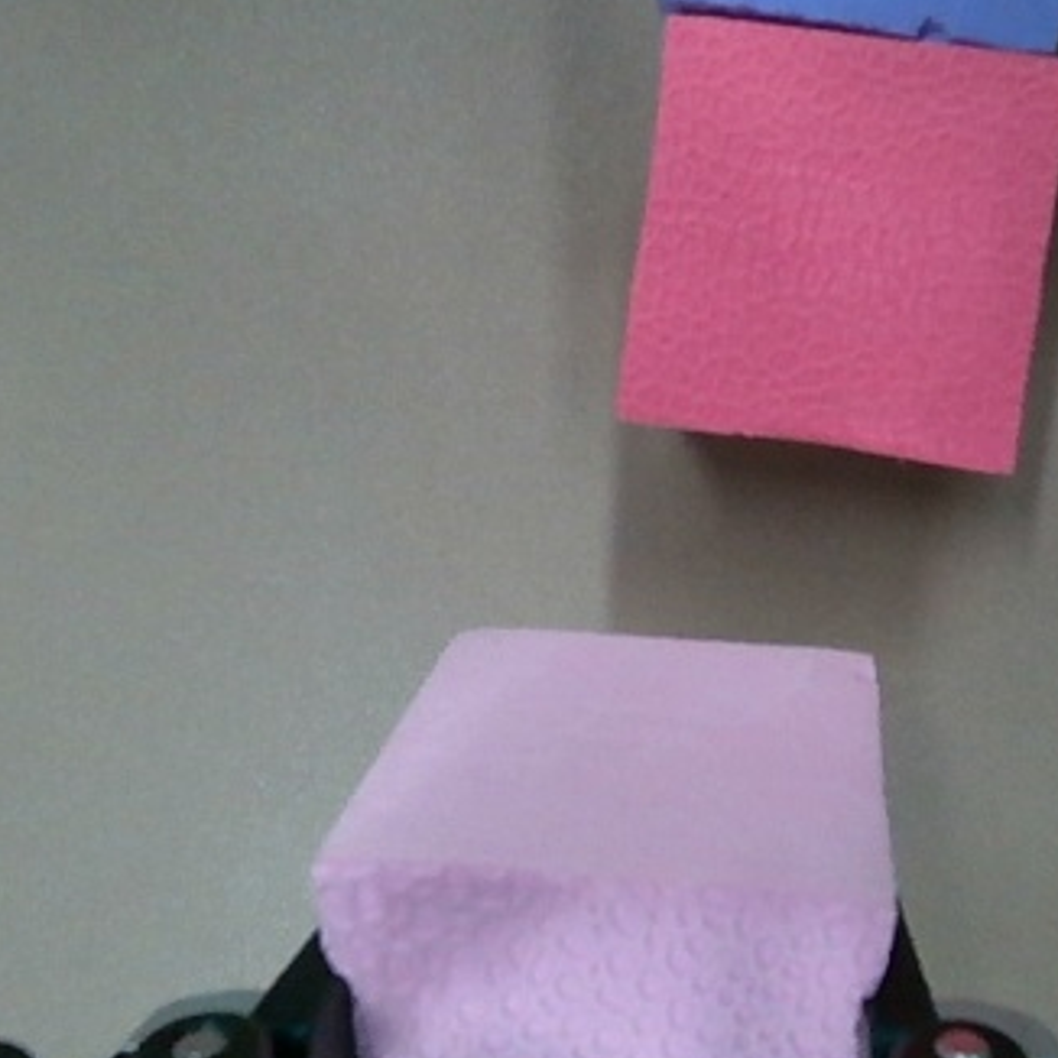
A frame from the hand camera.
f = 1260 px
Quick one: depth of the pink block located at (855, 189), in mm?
186mm.

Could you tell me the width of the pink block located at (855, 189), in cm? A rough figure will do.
Roughly 6cm.

